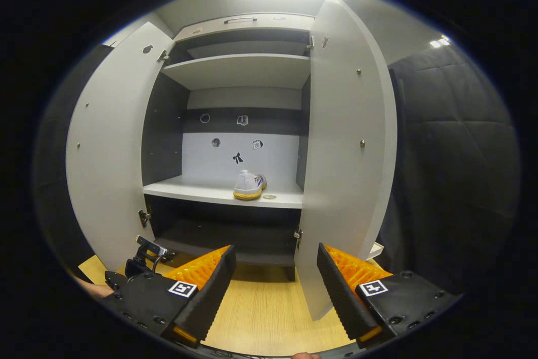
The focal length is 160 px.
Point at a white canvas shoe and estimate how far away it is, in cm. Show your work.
Position in the image: (252, 182)
Edge pixels: (236, 182), (261, 190)
Size in pixels = √((261 − 236)² + (190 − 182)²) = 26 px
Physical size ≈ 6.5 cm
Distance = focal length × physical size ÷ size in pixels = 160 × 6.5 ÷ 26 = 40.0 cm
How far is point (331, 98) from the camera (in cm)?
21.9
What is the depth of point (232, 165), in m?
0.636
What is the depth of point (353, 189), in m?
0.164
